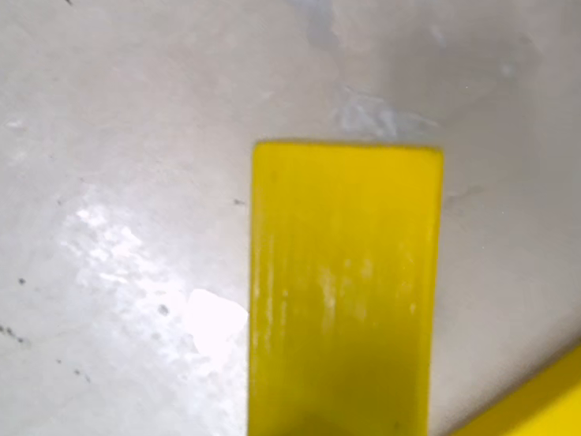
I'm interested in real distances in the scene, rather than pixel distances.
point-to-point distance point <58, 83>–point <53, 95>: 0.3 centimeters
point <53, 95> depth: 14.8 centimeters
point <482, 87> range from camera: 14.3 centimeters
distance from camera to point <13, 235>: 15.7 centimeters
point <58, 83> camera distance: 14.7 centimeters
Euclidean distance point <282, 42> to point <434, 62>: 4.2 centimeters
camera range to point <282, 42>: 14.3 centimeters
